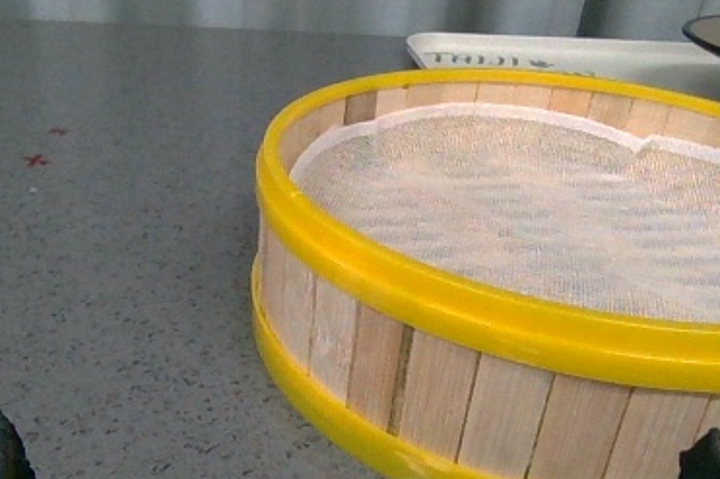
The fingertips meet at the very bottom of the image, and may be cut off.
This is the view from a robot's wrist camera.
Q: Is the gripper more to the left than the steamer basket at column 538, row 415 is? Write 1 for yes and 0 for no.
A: 1
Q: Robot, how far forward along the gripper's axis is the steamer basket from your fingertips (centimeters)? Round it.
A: 7 cm or so.
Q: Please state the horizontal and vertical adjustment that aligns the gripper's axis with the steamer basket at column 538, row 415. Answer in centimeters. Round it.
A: It's 5 cm to the right and 5 cm down.
